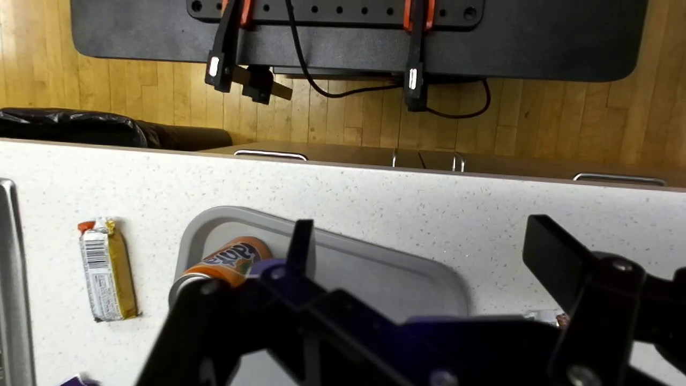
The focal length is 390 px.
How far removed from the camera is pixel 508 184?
37.3 centimetres

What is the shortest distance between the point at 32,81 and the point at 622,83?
1.894 m

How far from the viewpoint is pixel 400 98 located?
3.914 ft

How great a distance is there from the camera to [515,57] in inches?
15.23

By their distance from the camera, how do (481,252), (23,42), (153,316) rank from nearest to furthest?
(481,252) → (153,316) → (23,42)

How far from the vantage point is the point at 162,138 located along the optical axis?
2.891ft

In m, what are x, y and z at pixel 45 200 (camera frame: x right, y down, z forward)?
(-0.345, 0.014, 0.448)

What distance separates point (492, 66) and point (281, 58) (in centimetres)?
21.9

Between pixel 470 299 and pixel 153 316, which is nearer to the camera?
pixel 470 299

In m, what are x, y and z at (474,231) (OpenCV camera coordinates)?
(0.126, 0.043, 0.385)

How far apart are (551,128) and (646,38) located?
331 mm

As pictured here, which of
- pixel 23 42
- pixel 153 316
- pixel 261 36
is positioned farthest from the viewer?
pixel 23 42

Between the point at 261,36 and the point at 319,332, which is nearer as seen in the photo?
the point at 319,332

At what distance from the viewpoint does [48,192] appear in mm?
446

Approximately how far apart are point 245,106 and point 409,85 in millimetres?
997

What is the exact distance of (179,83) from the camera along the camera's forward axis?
1.290 metres

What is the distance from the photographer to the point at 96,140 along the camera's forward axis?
0.812 m

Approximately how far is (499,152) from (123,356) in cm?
106.0

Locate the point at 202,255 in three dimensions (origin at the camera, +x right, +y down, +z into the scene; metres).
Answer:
(-0.158, 0.073, 0.428)

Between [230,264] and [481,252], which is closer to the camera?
[230,264]

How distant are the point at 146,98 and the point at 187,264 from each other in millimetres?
1097

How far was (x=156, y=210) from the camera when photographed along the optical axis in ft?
1.412

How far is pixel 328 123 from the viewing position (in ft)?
4.060
